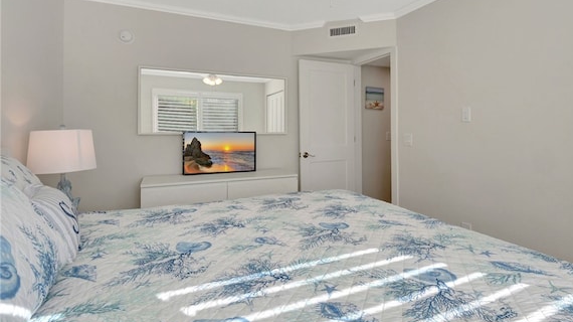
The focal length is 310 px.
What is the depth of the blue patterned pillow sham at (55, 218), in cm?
119.3
